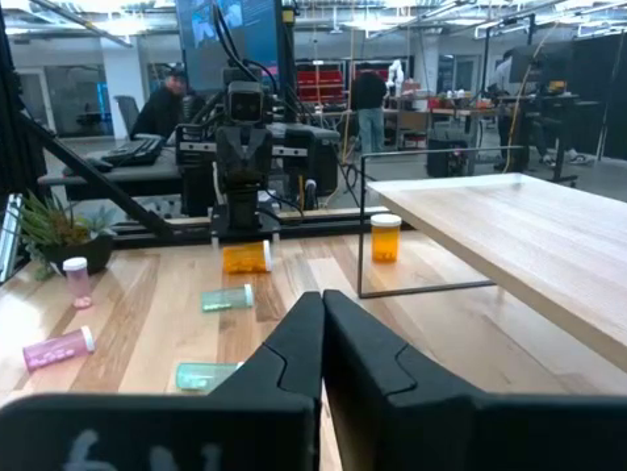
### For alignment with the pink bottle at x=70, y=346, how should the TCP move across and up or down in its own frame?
22.6 centimetres to the left; 20.0 centimetres down

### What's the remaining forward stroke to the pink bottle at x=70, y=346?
26.8 centimetres

